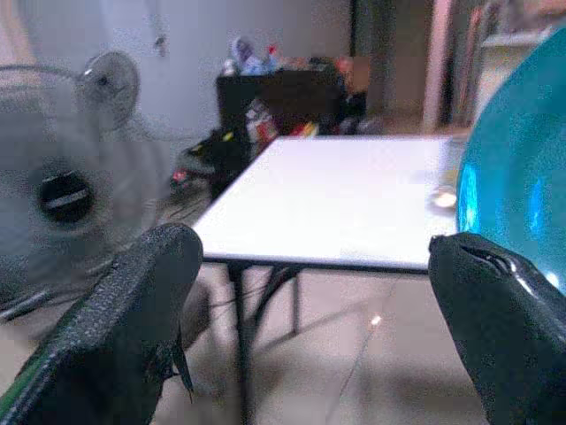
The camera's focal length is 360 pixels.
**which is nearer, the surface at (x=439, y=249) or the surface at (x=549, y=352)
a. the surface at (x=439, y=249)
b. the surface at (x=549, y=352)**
b. the surface at (x=549, y=352)

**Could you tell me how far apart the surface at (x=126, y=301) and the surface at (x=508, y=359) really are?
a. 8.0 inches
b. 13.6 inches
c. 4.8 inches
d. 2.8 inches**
d. 2.8 inches

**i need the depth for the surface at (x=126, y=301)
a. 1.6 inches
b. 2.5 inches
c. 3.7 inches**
b. 2.5 inches

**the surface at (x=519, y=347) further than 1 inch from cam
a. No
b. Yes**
b. Yes

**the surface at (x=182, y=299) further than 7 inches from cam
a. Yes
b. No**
b. No

